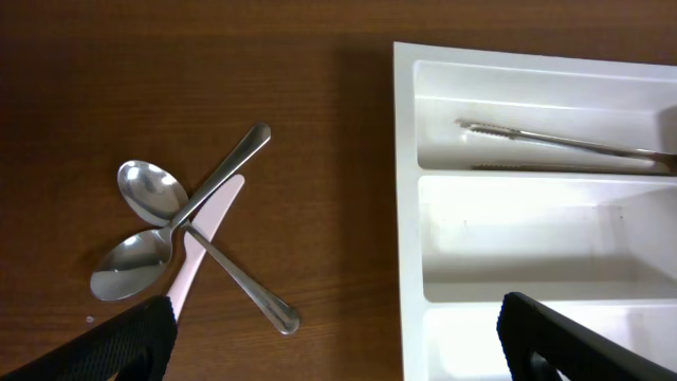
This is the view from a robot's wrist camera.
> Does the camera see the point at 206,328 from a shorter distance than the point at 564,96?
Yes
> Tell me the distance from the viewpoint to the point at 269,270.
Around 29 cm
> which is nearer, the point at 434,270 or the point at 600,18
The point at 434,270
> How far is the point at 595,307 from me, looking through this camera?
Around 27 cm
